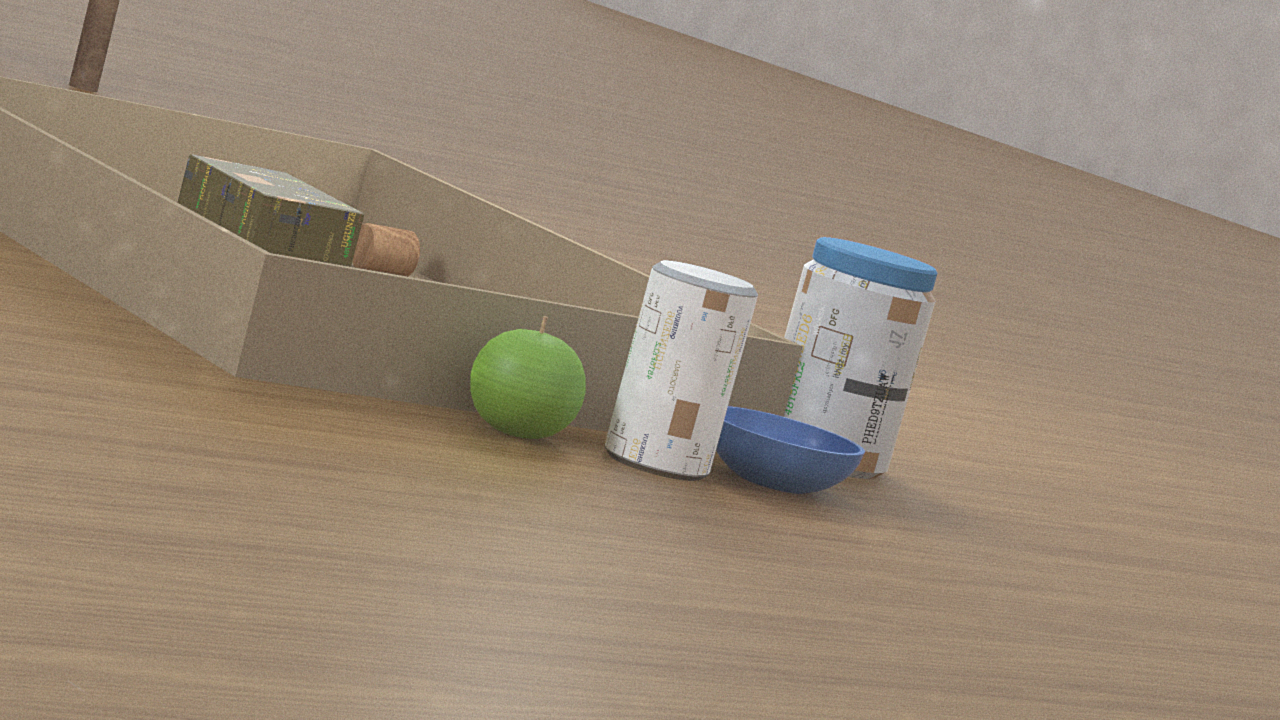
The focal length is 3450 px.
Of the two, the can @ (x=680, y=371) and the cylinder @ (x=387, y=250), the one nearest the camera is the can.
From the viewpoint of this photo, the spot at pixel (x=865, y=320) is 223 centimetres away.
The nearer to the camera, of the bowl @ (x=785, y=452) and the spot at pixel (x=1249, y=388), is the bowl @ (x=785, y=452).
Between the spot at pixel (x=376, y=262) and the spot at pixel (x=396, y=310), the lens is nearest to the spot at pixel (x=396, y=310).
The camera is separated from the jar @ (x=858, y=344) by 223 centimetres.
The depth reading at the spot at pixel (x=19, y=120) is 232 centimetres.
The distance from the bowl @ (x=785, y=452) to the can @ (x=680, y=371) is 9 centimetres.
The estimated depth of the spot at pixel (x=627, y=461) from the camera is 208 centimetres.
